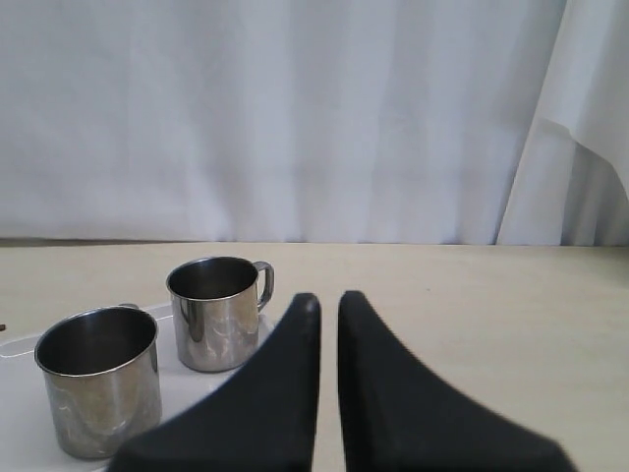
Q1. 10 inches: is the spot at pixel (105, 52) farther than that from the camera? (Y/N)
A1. Y.

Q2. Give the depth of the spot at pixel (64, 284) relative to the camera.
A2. Seen from the camera, the spot at pixel (64, 284) lies at a depth of 23.3 inches.

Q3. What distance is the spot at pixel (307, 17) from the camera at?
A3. The range from the camera to the spot at pixel (307, 17) is 23.6 inches.

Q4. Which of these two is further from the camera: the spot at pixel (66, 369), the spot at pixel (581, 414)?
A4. Of the spot at pixel (66, 369) and the spot at pixel (581, 414), the one with the larger depth is the spot at pixel (581, 414).

